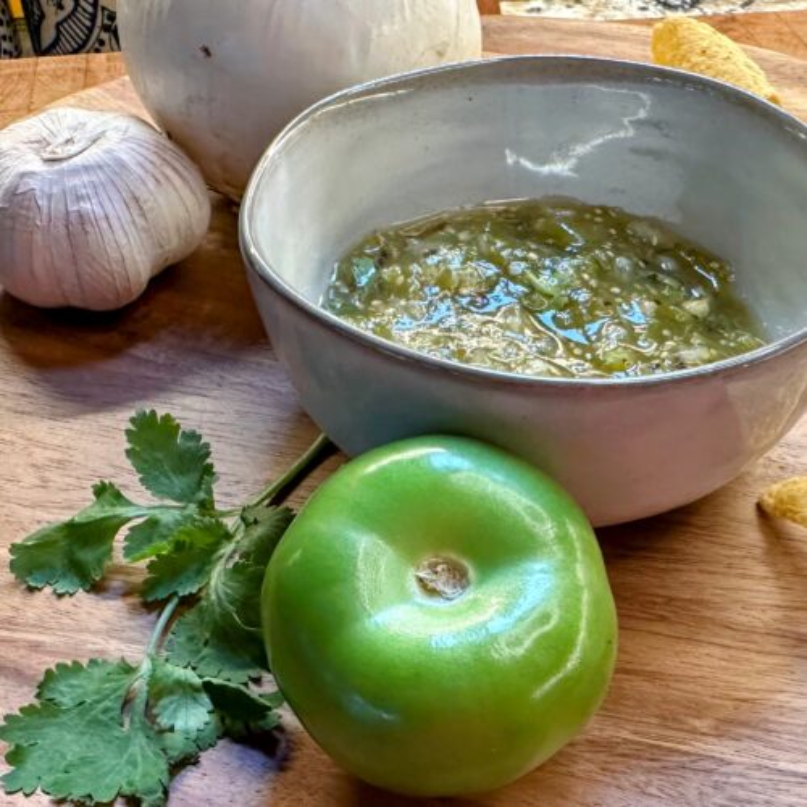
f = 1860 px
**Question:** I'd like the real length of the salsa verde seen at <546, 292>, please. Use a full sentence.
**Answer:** In real life, the salsa verde seen at <546, 292> is about 85 millimetres long.

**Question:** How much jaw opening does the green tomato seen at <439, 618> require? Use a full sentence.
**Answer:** The true width of the green tomato seen at <439, 618> is 56 millimetres.

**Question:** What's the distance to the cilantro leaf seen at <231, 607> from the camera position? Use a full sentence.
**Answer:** The distance between the lens and the cilantro leaf seen at <231, 607> is 321 millimetres.

